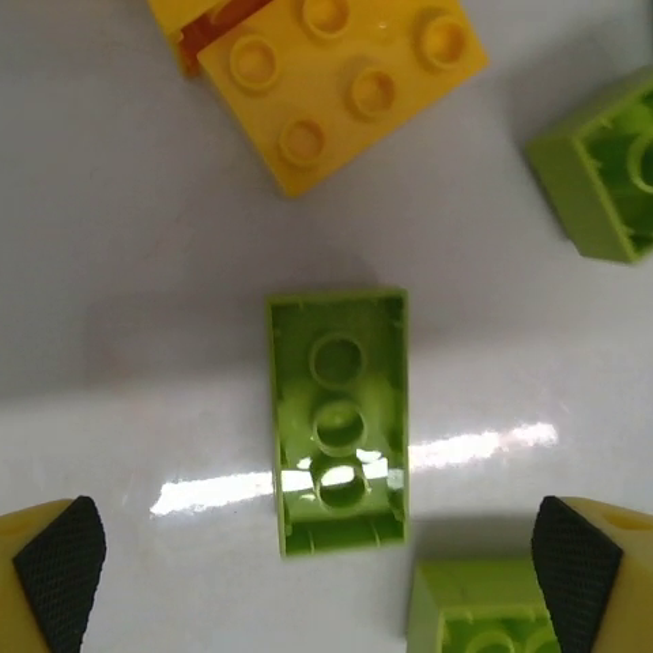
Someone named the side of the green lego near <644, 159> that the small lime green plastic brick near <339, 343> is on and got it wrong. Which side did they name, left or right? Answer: Right
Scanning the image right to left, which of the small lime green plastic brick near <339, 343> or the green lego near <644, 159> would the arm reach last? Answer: The small lime green plastic brick
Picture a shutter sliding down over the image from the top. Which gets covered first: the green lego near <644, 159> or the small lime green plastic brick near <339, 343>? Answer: The green lego
